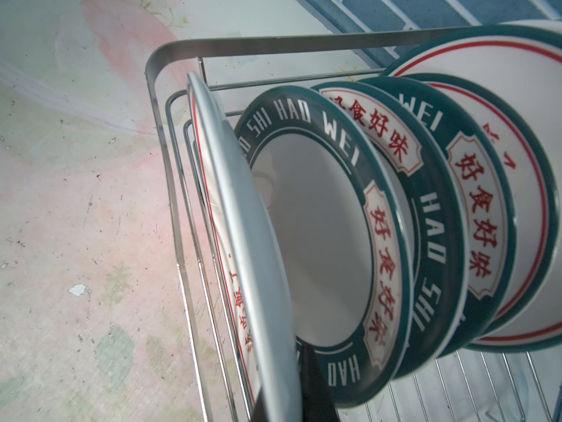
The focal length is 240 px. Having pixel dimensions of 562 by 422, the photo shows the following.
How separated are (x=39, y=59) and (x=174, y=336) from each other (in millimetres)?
289

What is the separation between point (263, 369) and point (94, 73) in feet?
1.059

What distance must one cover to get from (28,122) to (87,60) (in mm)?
80

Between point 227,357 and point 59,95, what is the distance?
11.59 inches

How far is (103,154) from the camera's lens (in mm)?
248

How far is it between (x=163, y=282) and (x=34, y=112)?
19.7cm

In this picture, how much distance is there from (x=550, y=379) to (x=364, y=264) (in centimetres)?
41.2

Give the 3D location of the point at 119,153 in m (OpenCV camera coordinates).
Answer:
(-0.163, -0.054, 0.251)

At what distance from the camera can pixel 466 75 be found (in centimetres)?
14.7

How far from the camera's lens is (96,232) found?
233 mm

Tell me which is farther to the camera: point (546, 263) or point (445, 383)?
point (445, 383)

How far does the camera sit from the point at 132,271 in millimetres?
233

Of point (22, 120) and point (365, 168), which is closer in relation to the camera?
point (365, 168)

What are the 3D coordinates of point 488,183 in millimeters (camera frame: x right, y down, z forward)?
(104, -13, 117)

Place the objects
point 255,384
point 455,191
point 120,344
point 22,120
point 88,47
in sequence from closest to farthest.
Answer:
point 455,191, point 255,384, point 120,344, point 22,120, point 88,47

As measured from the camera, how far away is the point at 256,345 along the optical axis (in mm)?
66

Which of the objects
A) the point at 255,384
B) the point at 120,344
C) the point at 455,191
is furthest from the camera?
the point at 120,344

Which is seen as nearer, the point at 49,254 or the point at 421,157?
the point at 421,157

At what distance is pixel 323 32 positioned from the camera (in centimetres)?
33.0

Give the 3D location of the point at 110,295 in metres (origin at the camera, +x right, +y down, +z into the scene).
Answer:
(-0.157, 0.074, 0.225)

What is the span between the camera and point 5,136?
0.235 meters

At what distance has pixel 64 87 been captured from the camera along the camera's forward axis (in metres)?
0.253

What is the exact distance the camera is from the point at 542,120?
0.425 feet
